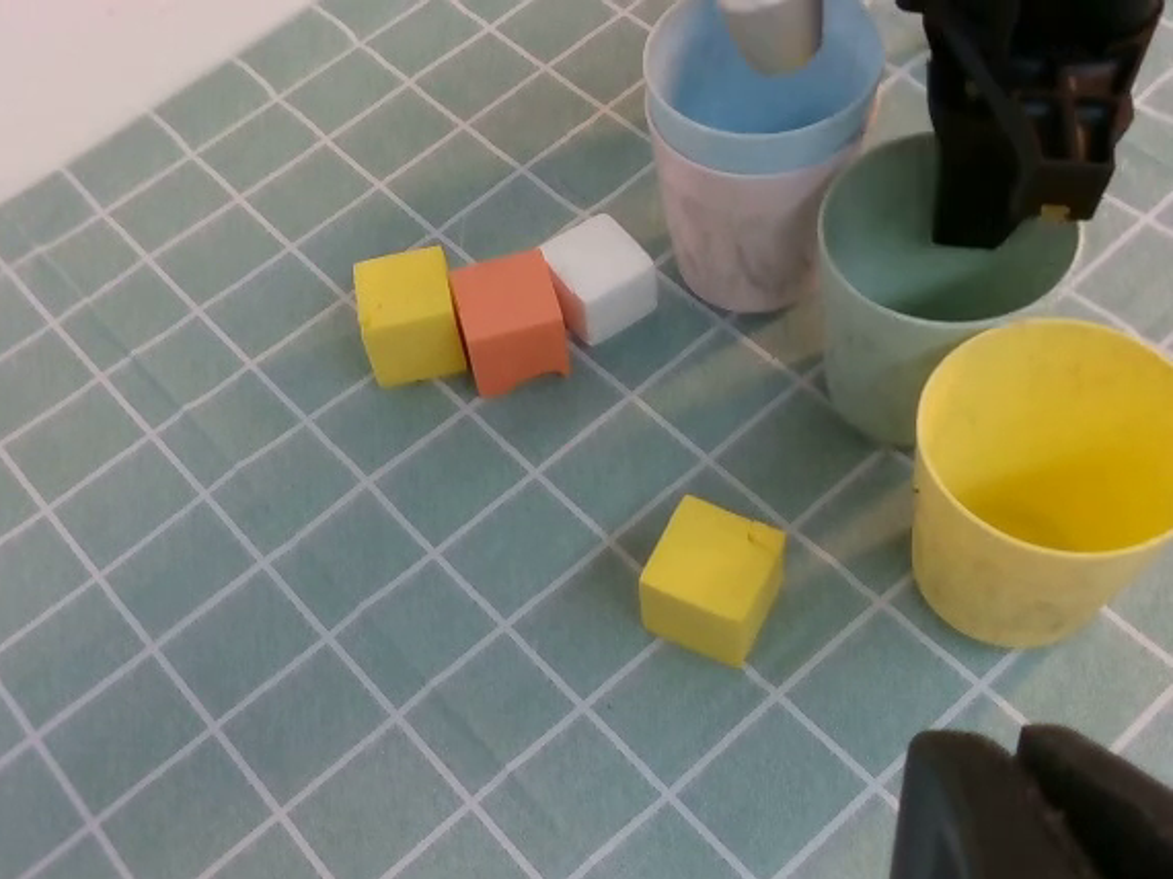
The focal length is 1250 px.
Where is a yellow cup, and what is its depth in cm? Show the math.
Location: (1042, 477)
Endpoints: (1042, 319), (1042, 643)
Span in the image = 643 - 319 = 324 px
Actual span ~ 10.1 cm
Depth = focal length * actual span / span in the image = 1250 * 10.1 / 324 = 39.0 cm
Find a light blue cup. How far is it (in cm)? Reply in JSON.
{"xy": [814, 97], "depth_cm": 44.3}
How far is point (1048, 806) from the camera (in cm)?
9.8
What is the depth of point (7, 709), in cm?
43.0
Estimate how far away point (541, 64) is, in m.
0.571
